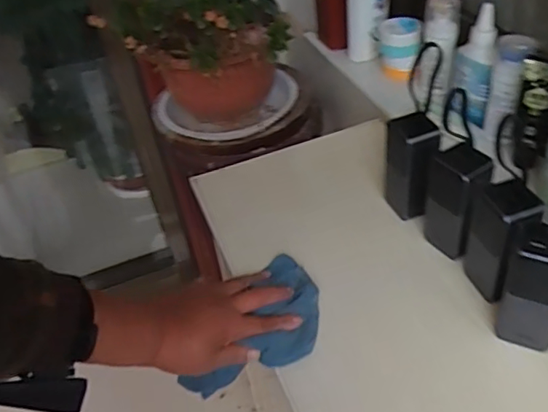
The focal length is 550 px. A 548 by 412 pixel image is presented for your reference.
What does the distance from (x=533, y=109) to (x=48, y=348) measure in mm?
567

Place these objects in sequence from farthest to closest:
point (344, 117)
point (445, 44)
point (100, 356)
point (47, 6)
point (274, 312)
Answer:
point (47, 6) → point (344, 117) → point (445, 44) → point (274, 312) → point (100, 356)

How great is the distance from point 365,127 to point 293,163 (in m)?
0.12

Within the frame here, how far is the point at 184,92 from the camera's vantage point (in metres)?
0.90

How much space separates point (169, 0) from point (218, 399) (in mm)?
942

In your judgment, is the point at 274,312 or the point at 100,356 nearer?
the point at 100,356

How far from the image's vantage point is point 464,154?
588 millimetres

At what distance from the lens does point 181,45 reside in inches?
31.02

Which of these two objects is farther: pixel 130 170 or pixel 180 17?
pixel 130 170

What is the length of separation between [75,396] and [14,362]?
0.236 ft

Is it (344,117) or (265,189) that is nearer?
(265,189)

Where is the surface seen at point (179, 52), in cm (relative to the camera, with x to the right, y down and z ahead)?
(-13.5, -22.1, 79.8)

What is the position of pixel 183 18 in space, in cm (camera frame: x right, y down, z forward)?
(-12.8, -26.5, 78.3)

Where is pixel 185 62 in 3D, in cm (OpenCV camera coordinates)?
(-12.8, -20.9, 80.7)

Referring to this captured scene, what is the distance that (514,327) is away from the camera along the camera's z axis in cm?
53.0

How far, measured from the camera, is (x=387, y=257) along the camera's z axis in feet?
2.27

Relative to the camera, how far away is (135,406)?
1374 mm

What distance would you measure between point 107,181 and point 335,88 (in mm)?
1179

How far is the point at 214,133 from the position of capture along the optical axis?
2.954 feet

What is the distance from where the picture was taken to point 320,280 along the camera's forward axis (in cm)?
71.9

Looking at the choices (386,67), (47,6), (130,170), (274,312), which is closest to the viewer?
(274,312)

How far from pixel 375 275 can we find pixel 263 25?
452 mm

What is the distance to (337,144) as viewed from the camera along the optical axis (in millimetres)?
822
